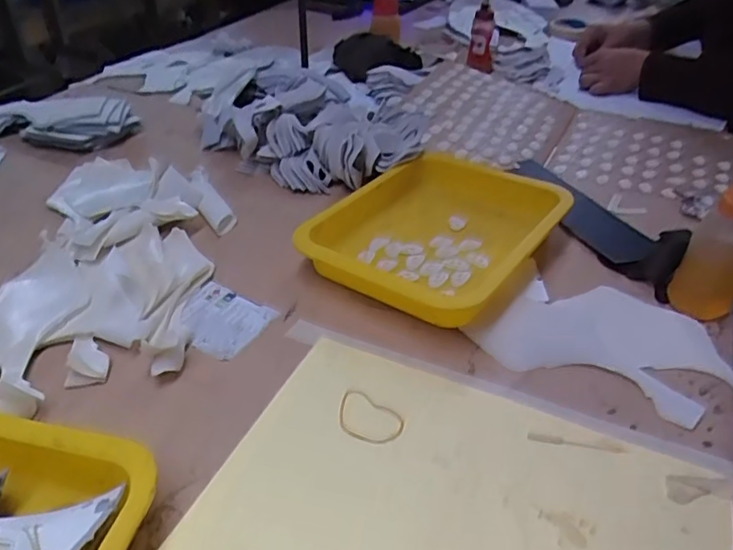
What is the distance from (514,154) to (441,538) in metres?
0.60

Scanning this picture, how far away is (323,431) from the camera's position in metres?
0.43

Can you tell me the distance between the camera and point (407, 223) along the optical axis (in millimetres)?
640

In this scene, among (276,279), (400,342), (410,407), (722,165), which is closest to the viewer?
(410,407)

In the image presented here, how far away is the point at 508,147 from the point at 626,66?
0.38m

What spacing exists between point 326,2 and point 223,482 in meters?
1.35

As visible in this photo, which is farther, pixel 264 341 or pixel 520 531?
pixel 264 341

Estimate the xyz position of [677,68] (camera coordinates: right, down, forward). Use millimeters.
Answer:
(556, -369, 1084)

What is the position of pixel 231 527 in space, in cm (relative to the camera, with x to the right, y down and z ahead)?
(-8.3, 15.5, 36.3)

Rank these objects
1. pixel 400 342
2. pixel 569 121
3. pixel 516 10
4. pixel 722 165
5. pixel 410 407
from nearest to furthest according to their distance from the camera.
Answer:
pixel 410 407 → pixel 400 342 → pixel 722 165 → pixel 569 121 → pixel 516 10

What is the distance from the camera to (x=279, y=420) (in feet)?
1.41

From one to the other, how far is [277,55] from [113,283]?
751 mm

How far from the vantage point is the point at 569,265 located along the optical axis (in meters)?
0.60

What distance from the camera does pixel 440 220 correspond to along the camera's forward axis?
0.65 m

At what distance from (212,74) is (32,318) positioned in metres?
0.63

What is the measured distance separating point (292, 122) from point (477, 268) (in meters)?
0.29

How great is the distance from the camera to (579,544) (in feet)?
1.21

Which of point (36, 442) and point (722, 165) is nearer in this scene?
point (36, 442)

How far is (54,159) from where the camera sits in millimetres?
745

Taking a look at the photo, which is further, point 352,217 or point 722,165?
point 722,165

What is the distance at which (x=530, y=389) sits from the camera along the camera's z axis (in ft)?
1.52

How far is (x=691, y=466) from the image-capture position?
41.4 cm

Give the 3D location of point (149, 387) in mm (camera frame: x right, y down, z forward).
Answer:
(-164, 85, 446)
